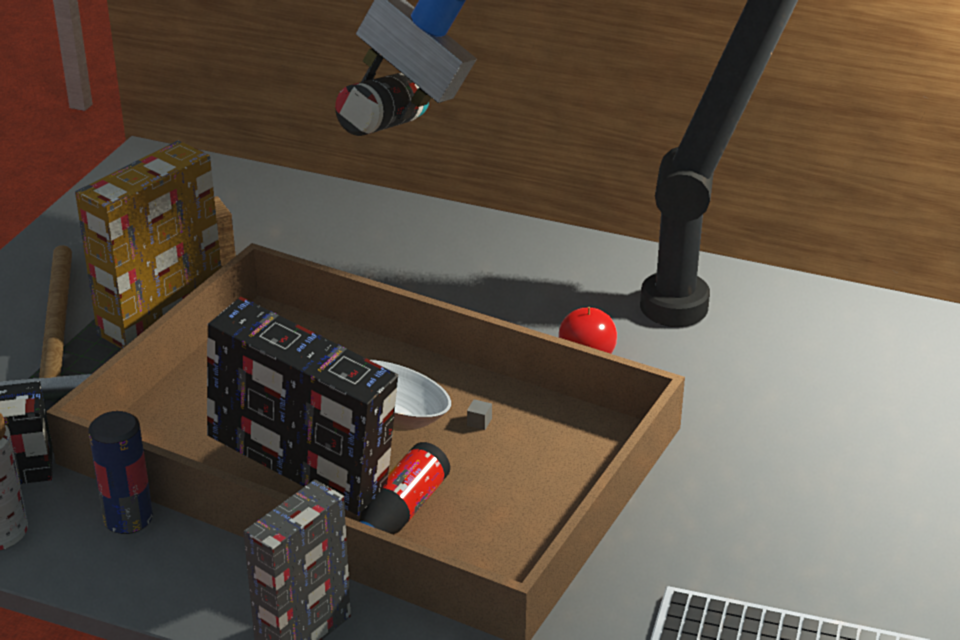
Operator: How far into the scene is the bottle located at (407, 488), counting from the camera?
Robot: 181cm.
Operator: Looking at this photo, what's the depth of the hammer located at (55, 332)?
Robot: 208cm.
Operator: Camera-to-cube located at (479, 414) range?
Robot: 195cm.
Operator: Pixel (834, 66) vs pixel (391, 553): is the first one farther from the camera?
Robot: Yes.
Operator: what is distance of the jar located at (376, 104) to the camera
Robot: 200cm.
